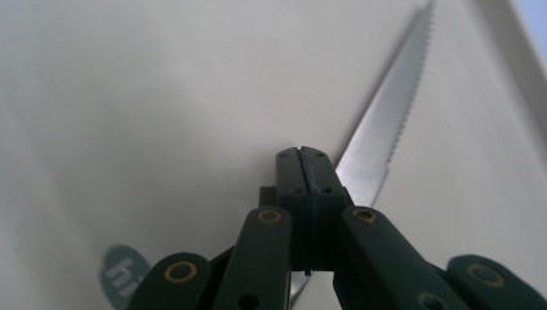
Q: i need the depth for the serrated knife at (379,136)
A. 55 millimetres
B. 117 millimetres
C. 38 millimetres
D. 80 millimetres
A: B
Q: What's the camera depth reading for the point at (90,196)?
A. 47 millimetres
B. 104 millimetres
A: B
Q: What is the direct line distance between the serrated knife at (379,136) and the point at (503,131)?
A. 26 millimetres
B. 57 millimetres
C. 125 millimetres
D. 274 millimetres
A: B
